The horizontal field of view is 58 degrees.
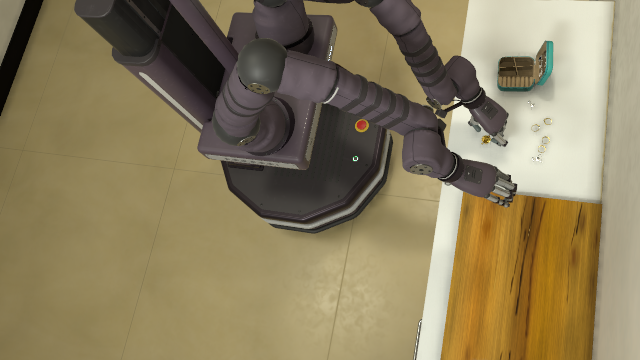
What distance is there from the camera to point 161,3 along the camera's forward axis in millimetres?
1338

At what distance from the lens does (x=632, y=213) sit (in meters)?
1.161

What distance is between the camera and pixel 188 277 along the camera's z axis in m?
2.213

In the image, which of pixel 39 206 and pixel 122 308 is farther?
pixel 39 206

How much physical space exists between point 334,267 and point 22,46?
6.290 ft

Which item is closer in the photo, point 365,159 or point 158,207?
point 365,159

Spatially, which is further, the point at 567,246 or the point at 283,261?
the point at 283,261

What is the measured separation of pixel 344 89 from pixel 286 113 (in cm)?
47.2

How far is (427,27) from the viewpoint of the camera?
2287 millimetres

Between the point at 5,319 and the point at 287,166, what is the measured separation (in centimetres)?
157.4

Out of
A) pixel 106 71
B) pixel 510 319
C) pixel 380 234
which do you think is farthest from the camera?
pixel 106 71

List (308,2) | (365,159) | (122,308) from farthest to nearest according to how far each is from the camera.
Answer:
(308,2)
(122,308)
(365,159)

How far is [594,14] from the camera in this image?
167.9 centimetres

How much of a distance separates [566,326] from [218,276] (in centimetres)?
125.3

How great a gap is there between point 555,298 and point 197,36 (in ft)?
3.733

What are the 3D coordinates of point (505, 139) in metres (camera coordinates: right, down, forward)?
(0.527, -0.115, 1.631)

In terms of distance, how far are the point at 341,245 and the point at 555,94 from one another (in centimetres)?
89.4

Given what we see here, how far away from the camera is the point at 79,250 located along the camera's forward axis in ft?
7.789

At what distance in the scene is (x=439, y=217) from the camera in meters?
1.609

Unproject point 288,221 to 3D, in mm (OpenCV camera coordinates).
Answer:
(-106, 139, 1928)

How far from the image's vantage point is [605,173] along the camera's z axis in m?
1.510

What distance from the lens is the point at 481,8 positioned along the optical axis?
1.777 m

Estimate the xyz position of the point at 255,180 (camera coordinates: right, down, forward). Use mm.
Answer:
(-223, 2, 1982)
